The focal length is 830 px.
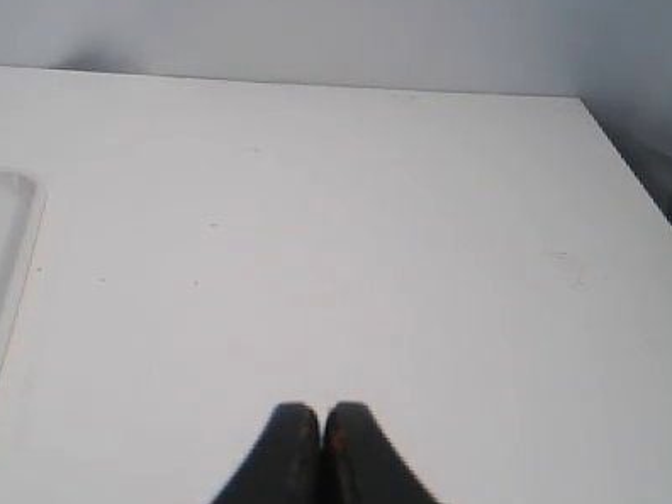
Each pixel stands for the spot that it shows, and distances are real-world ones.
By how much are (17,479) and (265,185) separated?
27.4 cm

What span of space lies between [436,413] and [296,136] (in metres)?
0.294

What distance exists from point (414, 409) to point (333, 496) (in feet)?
0.994

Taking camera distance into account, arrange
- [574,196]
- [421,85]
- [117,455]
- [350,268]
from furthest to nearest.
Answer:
[421,85]
[574,196]
[350,268]
[117,455]

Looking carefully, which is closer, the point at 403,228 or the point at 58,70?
the point at 403,228

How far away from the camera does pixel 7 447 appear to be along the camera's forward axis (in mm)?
349

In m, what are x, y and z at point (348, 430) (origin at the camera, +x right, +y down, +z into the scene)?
(0.002, 0.023, 0.106)

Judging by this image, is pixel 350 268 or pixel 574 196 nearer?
pixel 350 268

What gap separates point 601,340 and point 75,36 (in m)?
0.472

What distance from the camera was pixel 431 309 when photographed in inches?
18.12

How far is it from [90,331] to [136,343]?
0.082ft

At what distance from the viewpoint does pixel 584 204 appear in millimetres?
577

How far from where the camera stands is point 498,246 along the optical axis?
0.520m

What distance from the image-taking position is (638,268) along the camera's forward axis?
0.516 metres

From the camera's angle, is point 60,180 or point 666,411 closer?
point 666,411

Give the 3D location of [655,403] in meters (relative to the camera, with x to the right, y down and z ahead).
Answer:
(0.155, 0.074, 0.413)

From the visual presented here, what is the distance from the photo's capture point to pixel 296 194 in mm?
553

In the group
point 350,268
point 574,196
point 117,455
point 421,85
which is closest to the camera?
point 117,455

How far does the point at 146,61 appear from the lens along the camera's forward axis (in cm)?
69.1

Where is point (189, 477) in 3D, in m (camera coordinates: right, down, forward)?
(-0.061, 0.094, 0.344)

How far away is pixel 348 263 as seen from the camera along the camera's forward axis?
489 mm

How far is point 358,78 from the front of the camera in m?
0.707

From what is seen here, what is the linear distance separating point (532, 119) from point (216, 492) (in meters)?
0.455
